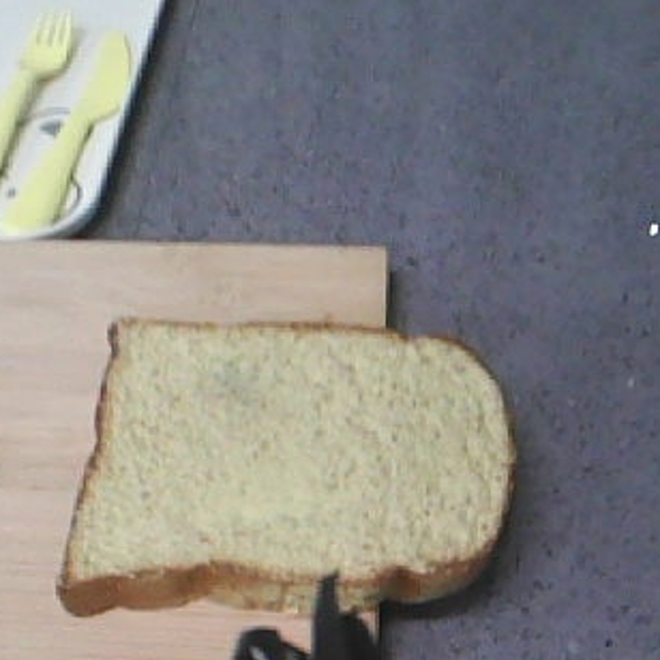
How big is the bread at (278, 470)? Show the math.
Physical size ≈ 13.9 cm
Edges: (89, 466), (511, 477)
Size in pixels = sqrt((511 - 89)^2 + (477 - 466)^2) = 422 px
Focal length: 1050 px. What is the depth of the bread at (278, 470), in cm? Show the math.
Depth = focal length * physical size / size in pixels = 1050 * 13.9 / 422 = 34.6 cm
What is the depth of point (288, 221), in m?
0.472
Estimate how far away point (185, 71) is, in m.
0.551
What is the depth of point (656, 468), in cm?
37.9
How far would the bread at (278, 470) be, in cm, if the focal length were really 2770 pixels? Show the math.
Depth = focal length * physical size / size in pixels = 2770 * 13.9 / 422 = 91.2 cm
